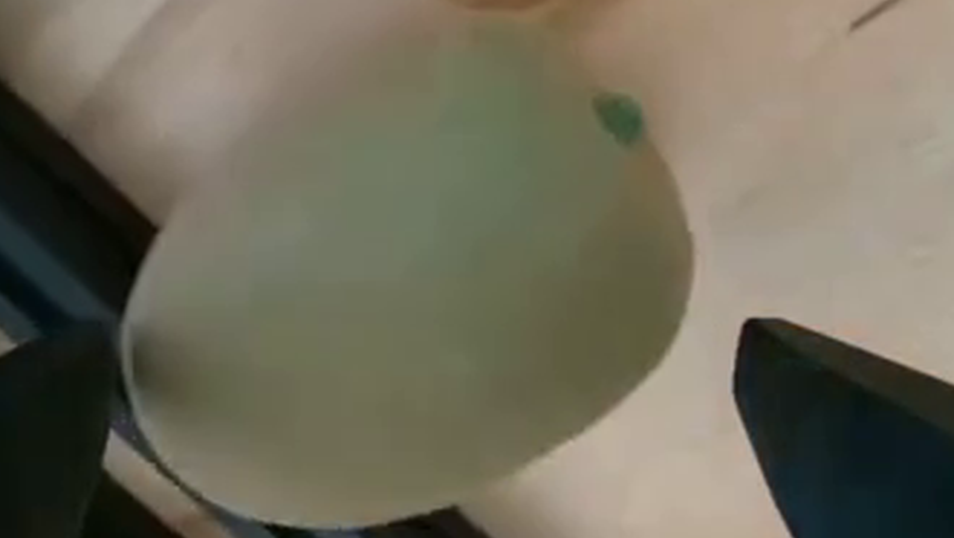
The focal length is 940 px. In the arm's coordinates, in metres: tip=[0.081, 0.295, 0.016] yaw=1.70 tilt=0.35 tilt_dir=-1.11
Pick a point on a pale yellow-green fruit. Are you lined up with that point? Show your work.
Pale yellow-green fruit: at (409, 302)
Going straight down, the gripper lands at: (435, 368)
Offset right in the image ≈ -0.001 m
Offset up in the image ≈ 0.014 m
Image right, in the arm's axes = (cos(yaw), sin(yaw)) = (cos(1.70), sin(1.70)) = (-0.129, 0.992)
Image up, in the arm's axes = (-sin(yaw), cos(yaw)) = (-0.992, -0.129)
Move = offset right × image right + offset up × image up = -0.001 × (-0.129, 0.992) + 0.014 × (-0.992, -0.129) = (-0.014, -0.003) m
Target = tip + move = (0.081, 0.295) + (-0.014, -0.003) = (0.067, 0.292) m
Length of the move = √((-0.014)² + (-0.003)²) = 0.014 m
Lined up (within 0.02 m)? 0.014 < 0.02, so yes
